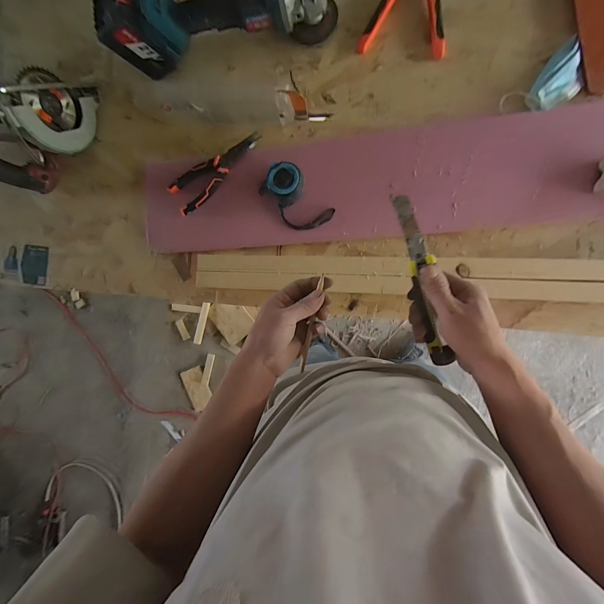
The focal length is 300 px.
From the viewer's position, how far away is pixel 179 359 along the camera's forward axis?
148.3 cm

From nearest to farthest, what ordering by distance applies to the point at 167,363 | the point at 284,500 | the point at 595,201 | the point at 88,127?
the point at 284,500 < the point at 595,201 < the point at 88,127 < the point at 167,363

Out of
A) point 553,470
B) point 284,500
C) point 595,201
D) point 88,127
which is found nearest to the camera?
point 284,500

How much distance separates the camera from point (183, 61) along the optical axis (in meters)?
0.540

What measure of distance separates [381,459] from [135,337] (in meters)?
1.614

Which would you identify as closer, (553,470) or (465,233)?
(553,470)

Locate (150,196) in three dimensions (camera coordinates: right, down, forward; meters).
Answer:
(-0.282, -0.196, 0.551)

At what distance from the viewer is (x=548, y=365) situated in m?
1.160

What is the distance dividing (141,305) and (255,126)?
1.292 metres

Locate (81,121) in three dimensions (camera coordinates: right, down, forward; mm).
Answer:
(-407, -333, 547)

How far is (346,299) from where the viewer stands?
500 mm

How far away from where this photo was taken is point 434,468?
8.61 inches

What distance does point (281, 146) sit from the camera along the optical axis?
1.698 feet

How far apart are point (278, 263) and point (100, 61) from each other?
543 millimetres

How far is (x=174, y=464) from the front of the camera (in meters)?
0.317

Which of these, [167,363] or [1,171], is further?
[167,363]

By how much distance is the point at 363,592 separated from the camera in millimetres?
146

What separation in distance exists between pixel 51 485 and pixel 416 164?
2324 mm

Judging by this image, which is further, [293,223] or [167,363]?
[167,363]

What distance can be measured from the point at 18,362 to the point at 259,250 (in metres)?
1.982

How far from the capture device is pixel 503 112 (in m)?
0.458

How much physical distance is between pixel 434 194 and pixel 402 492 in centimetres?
42.7

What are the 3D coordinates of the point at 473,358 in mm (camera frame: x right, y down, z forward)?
(178, 59, 309)
